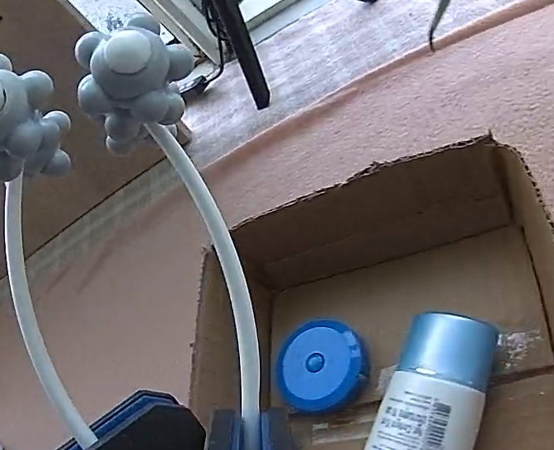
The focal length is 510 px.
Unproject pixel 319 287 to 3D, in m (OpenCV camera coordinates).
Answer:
(0.025, 0.036, 0.291)

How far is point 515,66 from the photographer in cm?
30.2

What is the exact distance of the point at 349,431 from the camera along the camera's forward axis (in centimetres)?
23.6

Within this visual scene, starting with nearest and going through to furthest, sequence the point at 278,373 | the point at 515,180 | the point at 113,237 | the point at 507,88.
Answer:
1. the point at 515,180
2. the point at 278,373
3. the point at 507,88
4. the point at 113,237

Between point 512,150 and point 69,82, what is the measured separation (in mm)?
364

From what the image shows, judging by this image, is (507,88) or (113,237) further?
(113,237)

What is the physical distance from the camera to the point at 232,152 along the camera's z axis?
39.9cm

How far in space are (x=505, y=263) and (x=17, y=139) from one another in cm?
22.3

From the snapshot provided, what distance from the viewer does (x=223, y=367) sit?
24.7cm

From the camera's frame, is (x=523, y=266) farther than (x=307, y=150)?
No

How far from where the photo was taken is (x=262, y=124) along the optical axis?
0.416 m

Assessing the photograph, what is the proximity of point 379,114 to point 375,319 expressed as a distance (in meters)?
0.152

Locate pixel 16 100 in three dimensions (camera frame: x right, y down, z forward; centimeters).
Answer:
(-5.0, -2.6, 8.8)

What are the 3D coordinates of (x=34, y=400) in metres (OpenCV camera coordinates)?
(-0.219, 0.153, 0.400)

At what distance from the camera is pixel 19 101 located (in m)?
0.088

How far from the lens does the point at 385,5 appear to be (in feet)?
1.372

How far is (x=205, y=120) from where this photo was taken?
1.536 feet

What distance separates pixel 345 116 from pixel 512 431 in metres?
0.242

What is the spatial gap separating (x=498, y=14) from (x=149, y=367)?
1.197ft

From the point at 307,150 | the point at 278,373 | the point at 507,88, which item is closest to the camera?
the point at 278,373

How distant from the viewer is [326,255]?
27.8cm

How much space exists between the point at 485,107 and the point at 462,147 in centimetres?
10.6

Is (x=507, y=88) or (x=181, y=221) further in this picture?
(x=181, y=221)
